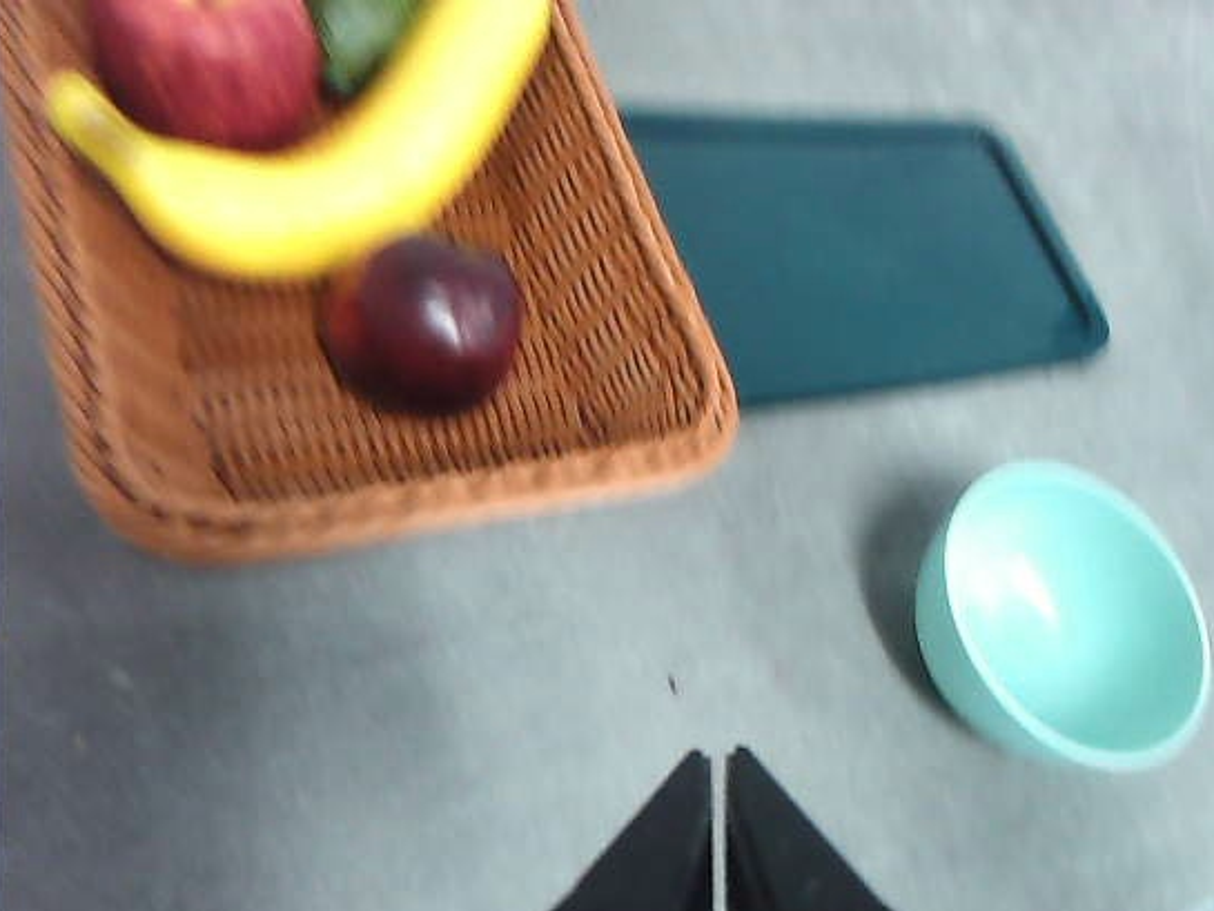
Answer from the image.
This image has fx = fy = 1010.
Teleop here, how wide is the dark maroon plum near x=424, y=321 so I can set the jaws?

6.5 centimeters

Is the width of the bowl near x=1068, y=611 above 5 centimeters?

Yes

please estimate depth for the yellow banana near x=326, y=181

33.6 centimeters

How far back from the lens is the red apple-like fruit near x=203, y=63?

31.7 centimeters

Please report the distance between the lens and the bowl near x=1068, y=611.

45.3 centimeters

